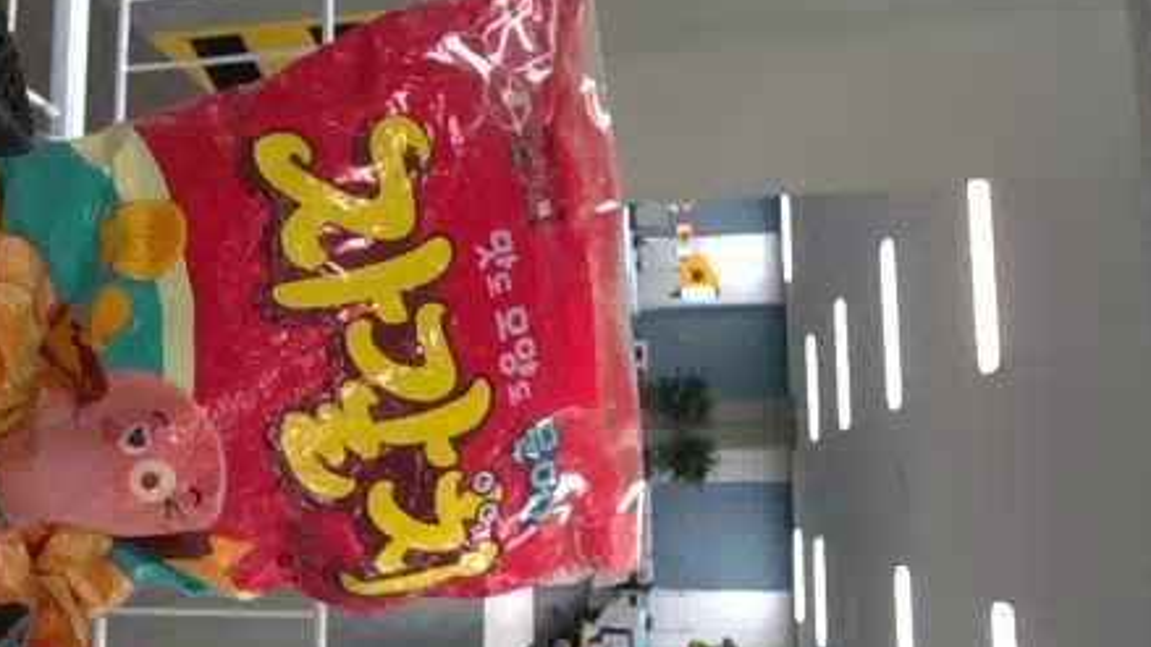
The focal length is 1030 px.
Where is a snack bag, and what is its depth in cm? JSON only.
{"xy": [273, 333], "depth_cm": 23.7}
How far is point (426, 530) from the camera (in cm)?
25.9
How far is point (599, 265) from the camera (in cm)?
27.7
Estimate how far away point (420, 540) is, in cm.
25.9
